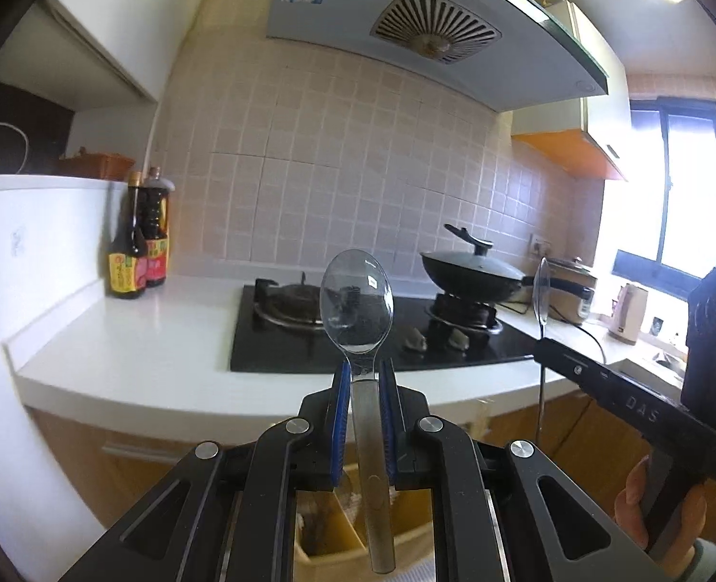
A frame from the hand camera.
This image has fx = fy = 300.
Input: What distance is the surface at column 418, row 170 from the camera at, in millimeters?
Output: Approximately 897 millimeters.
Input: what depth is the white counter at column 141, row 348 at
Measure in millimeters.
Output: Approximately 349 millimeters.
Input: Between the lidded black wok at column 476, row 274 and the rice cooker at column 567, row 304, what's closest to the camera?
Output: The lidded black wok.
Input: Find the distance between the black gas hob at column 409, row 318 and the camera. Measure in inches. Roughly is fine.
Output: Approximately 27 inches.
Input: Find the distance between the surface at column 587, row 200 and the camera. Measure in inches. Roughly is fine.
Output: Approximately 43 inches.
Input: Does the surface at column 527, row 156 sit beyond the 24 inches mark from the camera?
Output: Yes.
